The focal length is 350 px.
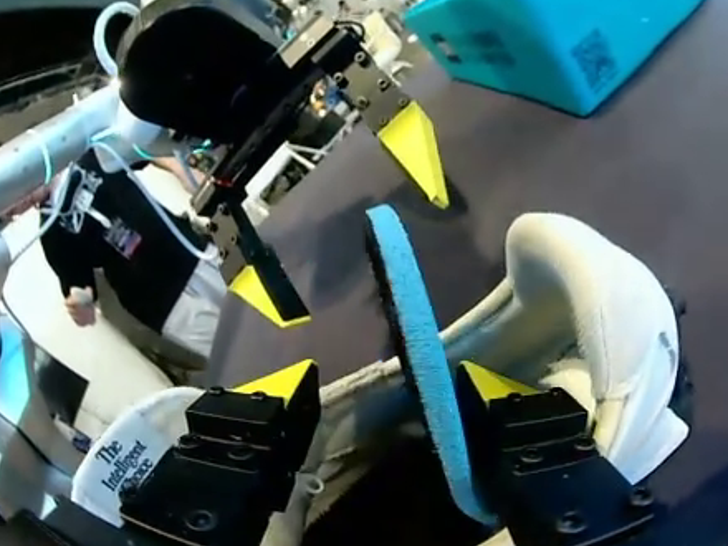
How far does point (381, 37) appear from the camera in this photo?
2294 mm

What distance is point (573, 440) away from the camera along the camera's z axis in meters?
0.063

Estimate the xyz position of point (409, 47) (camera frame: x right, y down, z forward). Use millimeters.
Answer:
(515, -2705, 3535)

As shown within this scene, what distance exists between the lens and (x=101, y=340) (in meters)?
2.324

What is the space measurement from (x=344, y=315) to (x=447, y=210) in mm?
143

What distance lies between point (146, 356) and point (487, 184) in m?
3.306

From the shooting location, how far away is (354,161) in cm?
62.0

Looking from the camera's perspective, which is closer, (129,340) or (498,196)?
(498,196)

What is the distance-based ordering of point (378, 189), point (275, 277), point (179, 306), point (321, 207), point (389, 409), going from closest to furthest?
point (389, 409) < point (275, 277) < point (378, 189) < point (321, 207) < point (179, 306)

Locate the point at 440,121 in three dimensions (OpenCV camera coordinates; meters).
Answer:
(0.108, -0.213, 0.451)

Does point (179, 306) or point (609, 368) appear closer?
point (609, 368)

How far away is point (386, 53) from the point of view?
233.4 cm

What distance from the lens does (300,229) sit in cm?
61.5

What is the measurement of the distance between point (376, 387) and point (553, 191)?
19.8 cm

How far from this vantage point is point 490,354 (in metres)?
0.115

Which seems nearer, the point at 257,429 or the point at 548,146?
the point at 257,429

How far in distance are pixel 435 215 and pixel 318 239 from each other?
23.4 centimetres

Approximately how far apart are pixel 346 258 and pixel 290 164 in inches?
84.70

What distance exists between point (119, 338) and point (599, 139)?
3383 millimetres

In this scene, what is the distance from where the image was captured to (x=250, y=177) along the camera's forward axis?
0.196 m

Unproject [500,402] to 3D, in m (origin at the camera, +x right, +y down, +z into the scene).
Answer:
(0.033, 0.033, 0.077)

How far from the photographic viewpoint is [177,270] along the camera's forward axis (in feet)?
3.734

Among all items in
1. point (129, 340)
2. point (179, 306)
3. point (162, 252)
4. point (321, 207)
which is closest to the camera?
point (321, 207)
